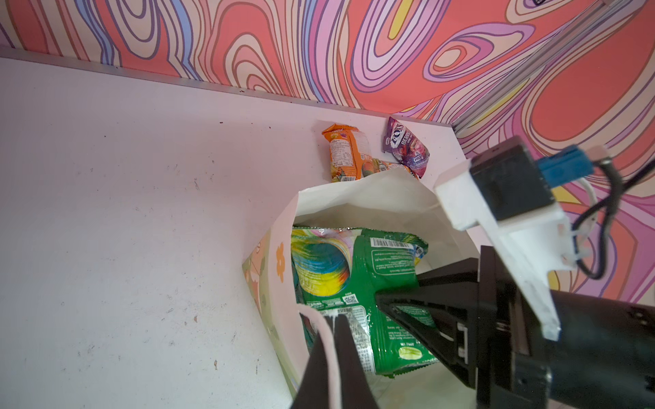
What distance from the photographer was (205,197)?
0.393m

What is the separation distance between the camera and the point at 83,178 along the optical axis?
0.336m

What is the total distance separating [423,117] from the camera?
78.7 cm

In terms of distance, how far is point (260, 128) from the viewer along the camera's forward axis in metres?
0.493

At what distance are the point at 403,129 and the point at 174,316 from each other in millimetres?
624

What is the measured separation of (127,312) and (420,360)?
35.7 cm

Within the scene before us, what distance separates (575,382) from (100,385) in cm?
43.6

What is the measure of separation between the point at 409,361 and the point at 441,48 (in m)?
0.654

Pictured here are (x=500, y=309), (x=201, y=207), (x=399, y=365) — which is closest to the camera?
(x=500, y=309)

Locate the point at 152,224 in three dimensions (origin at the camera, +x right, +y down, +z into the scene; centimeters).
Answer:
(-26.9, 3.3, 34.7)

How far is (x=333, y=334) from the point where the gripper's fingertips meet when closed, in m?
0.016

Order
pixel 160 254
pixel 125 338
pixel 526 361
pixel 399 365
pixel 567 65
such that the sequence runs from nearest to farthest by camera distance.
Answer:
pixel 526 361, pixel 399 365, pixel 125 338, pixel 160 254, pixel 567 65

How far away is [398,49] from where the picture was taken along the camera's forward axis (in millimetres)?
550

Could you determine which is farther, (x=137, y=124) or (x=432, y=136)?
(x=432, y=136)

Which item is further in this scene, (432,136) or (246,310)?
(432,136)

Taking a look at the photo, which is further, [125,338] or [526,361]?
[125,338]

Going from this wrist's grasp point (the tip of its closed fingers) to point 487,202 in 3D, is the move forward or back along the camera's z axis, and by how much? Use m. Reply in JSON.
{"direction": "forward", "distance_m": 0.023}

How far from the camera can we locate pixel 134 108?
15.92 inches

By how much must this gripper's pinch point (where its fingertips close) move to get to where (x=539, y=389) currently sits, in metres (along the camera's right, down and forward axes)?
(0.099, 0.032, 0.013)

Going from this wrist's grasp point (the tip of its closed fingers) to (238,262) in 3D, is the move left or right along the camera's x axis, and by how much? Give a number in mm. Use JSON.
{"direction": "left", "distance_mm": 148}

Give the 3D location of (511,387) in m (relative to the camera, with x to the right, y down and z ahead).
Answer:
(0.091, 0.088, 0.115)

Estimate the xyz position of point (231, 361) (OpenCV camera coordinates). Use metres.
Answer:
(-0.139, 0.211, 0.323)

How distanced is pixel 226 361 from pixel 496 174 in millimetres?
379

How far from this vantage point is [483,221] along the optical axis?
120mm

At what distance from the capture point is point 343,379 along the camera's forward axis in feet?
0.208

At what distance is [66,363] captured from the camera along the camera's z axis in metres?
0.263

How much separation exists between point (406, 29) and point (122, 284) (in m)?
0.677
